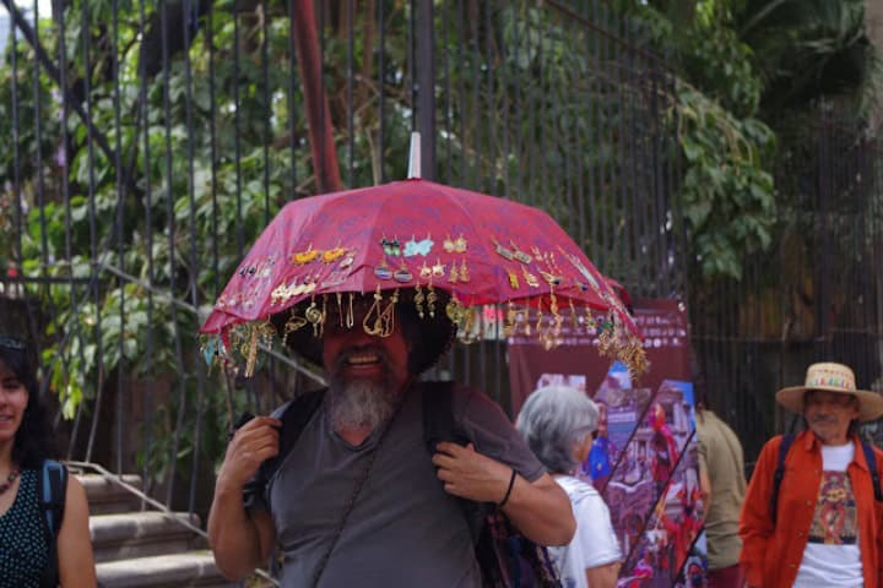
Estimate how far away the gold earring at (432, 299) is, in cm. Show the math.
Edge pixels: (432, 285), (429, 315)
True size ~ 6.8 cm
Size in the image = sqrt((432 - 429)**2 + (315 - 285)**2) = 30 px
Focal length ~ 1360 px
Distance from the camera = focal length * true size / size in the image = 1360 * 6.8 / 30 = 308.3 cm
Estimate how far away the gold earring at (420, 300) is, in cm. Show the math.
Edge pixels: (420, 287), (419, 316)
True size ~ 6.5 cm
Size in the image = sqrt((420 - 419)**2 + (316 - 287)**2) = 29 px
Distance from the camera = focal length * true size / size in the image = 1360 * 6.5 / 29 = 304.8 cm
